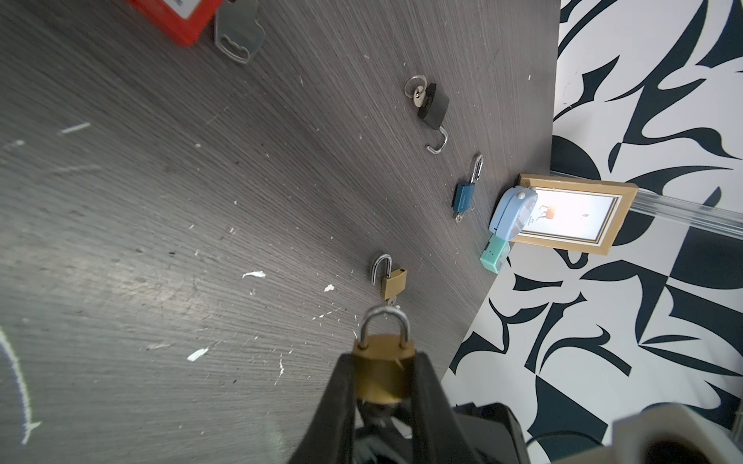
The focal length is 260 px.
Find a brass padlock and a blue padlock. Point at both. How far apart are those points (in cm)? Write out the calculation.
Brass padlock: at (383, 353), depth ≈ 8.7 cm
Blue padlock: at (465, 189), depth ≈ 35.3 cm
Offset across the image ≈ 14.1 cm
Depth offset = 35.3 - 8.7 = 26.6 cm
Straight-line distance = √(offset across the image² + depth offset²) = √(14.1² + 26.6²) = 30.1 cm
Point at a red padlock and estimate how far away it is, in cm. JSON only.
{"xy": [182, 18], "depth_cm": 10.5}
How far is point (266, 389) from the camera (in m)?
0.232
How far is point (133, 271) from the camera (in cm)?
13.8
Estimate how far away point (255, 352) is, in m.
0.210
